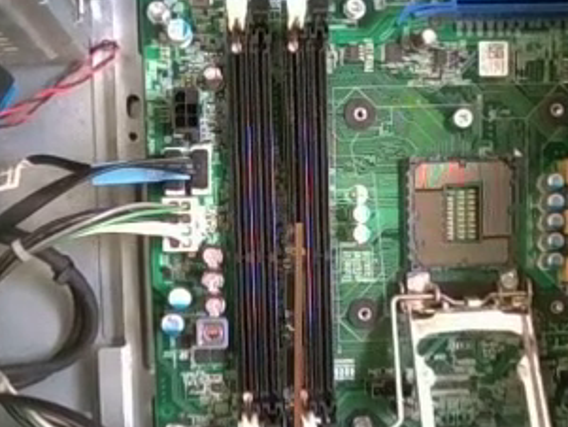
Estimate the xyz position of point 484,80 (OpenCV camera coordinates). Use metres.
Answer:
(0.075, -0.049, 0.291)

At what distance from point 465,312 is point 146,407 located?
0.126 m

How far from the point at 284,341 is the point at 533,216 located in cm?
10.6

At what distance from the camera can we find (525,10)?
0.288 m

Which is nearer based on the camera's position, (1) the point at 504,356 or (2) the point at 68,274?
(2) the point at 68,274

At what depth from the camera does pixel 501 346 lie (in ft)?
0.947

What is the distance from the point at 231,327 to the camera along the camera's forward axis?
276 mm

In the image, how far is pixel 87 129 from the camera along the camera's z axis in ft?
0.947

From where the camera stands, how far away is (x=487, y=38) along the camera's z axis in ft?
0.957

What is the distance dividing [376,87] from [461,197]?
0.052m

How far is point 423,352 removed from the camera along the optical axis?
28.6cm

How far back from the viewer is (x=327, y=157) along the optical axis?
0.279 metres

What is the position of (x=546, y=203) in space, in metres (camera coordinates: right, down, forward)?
(0.099, -0.003, 0.291)

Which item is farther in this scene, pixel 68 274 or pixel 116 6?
pixel 116 6

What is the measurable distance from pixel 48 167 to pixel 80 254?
35 mm

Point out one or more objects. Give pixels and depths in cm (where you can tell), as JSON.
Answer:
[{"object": "CPU socket", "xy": [455, 214], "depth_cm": 28.8}, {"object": "ram", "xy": [300, 371]}]

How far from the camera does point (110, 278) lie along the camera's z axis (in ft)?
0.938
